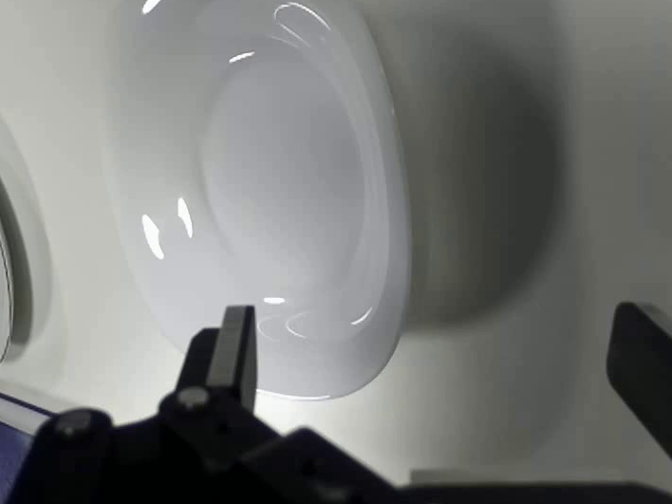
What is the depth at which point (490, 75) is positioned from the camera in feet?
0.831

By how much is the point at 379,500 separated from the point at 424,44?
0.220 m

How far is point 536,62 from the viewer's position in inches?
9.50

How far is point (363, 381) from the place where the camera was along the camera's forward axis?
30.2 centimetres

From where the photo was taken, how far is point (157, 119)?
0.358m

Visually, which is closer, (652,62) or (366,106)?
(652,62)

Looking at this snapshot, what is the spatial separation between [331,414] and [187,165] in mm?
163

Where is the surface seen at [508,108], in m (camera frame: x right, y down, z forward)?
(0.066, -0.055, 0.252)

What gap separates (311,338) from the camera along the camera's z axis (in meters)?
0.345

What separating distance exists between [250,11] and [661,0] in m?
0.171

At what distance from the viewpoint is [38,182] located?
0.515m

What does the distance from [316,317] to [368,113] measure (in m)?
0.116

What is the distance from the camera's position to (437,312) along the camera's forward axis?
0.977 feet

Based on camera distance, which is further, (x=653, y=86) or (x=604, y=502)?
(x=653, y=86)

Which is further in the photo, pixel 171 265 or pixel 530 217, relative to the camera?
pixel 171 265

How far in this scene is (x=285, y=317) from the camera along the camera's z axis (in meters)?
0.359

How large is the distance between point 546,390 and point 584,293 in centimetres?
4.7

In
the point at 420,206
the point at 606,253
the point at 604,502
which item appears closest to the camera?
the point at 604,502

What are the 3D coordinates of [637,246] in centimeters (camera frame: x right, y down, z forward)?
(10.7, -0.2, 23.6)

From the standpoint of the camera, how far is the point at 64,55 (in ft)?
1.447

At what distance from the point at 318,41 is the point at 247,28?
0.043m

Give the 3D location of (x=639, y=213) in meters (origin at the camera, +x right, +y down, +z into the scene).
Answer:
(0.106, -0.014, 0.232)

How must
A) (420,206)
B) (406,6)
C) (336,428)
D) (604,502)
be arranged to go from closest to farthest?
(604,502)
(406,6)
(420,206)
(336,428)
